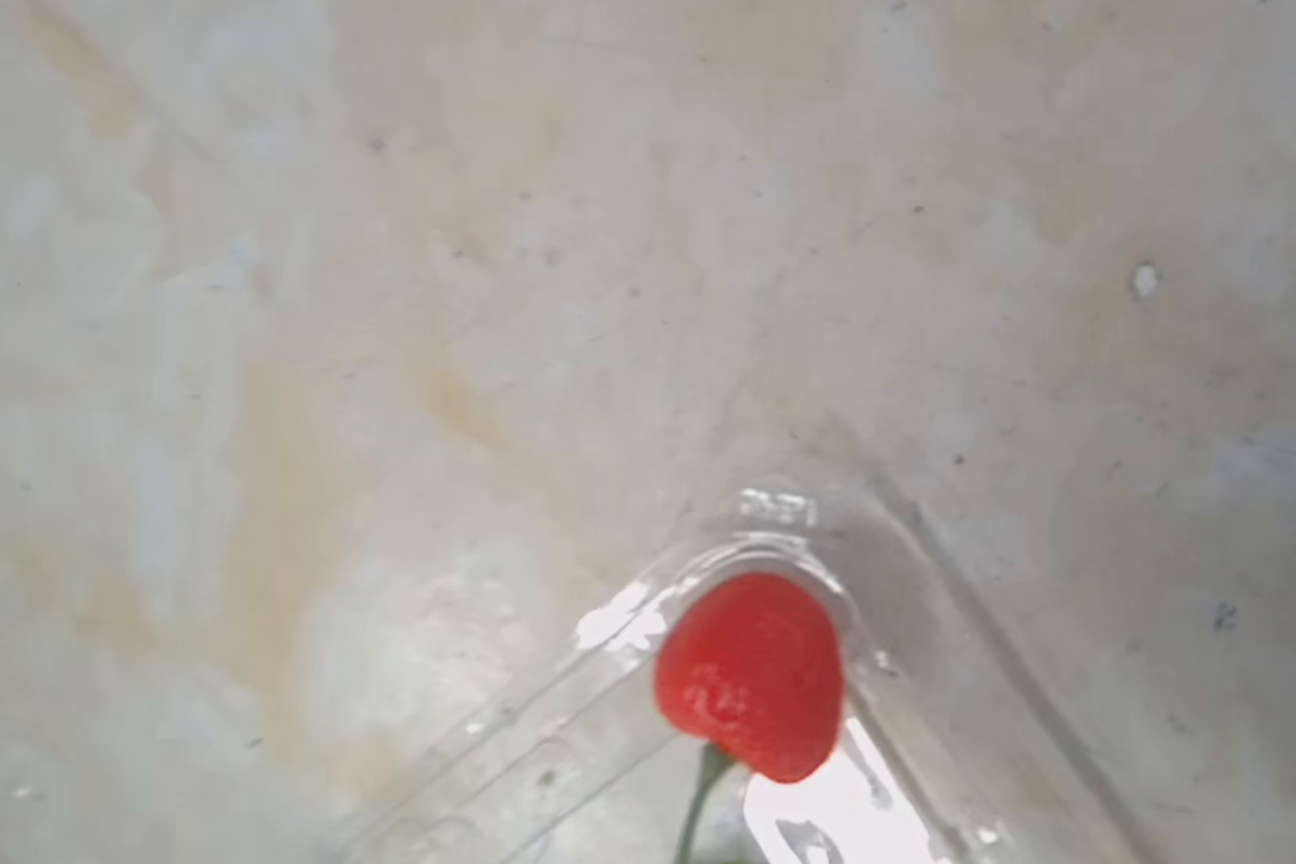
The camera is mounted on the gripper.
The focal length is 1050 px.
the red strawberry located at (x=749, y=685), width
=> 24 millimeters
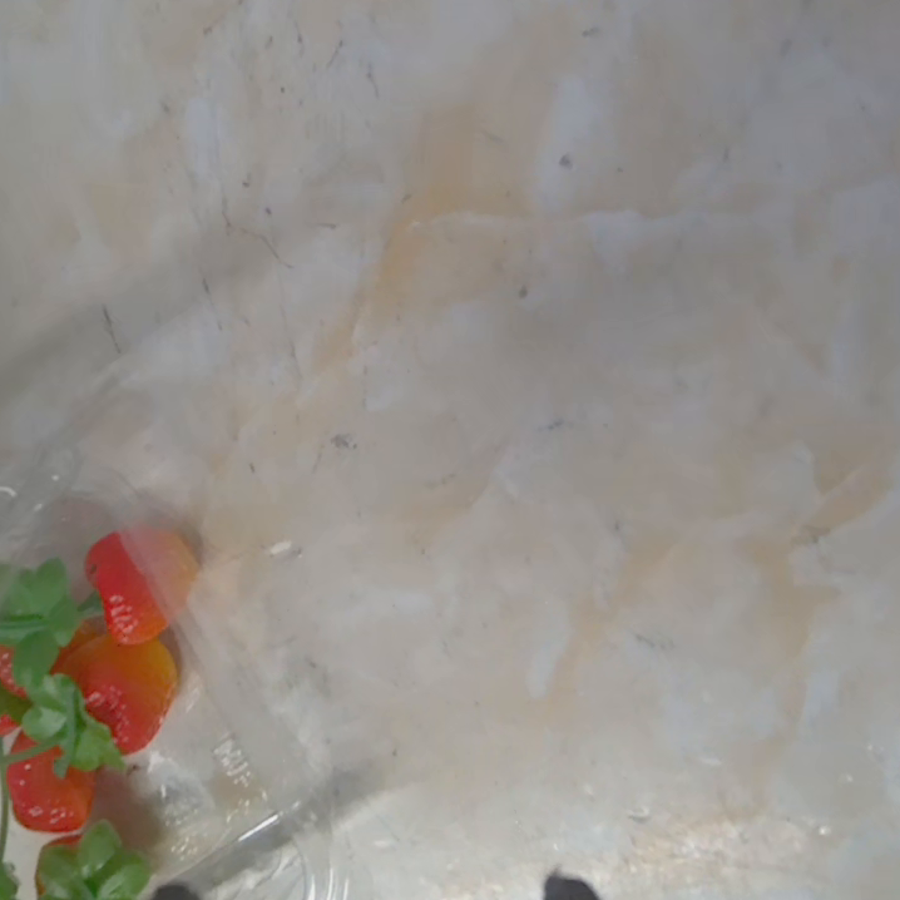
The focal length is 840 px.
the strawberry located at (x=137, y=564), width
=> 22 millimeters
